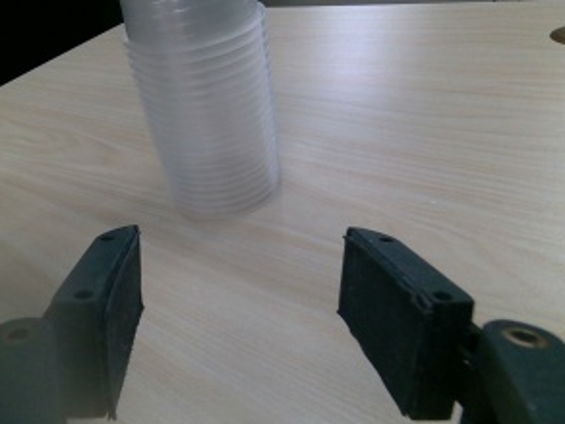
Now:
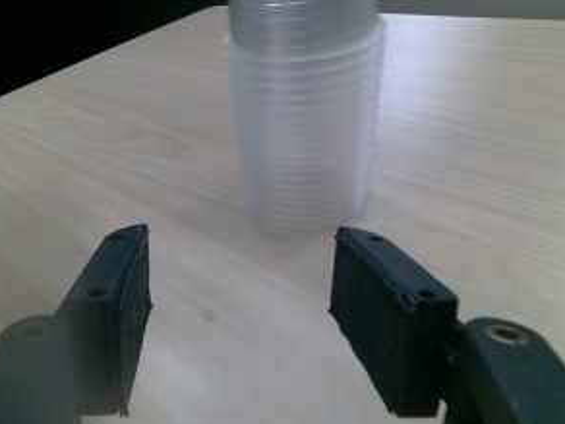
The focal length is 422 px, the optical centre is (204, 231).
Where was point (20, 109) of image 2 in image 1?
out of view
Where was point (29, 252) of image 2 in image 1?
out of view
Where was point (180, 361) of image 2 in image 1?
hidden
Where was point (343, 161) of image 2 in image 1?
[252, 145]
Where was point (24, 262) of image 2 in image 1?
out of view
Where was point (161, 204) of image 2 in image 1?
[96, 206]
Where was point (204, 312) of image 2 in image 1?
hidden
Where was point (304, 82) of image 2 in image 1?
[199, 73]
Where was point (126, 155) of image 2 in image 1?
[63, 164]
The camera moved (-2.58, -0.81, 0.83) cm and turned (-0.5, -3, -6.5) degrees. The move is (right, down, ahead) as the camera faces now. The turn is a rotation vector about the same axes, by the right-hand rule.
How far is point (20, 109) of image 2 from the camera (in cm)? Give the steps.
Same point in image 1: out of view, so can't triangulate
Depth ≈ 43.5 cm
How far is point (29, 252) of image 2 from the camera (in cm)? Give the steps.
Same point in image 1: out of view, so can't triangulate
Depth ≈ 24.8 cm
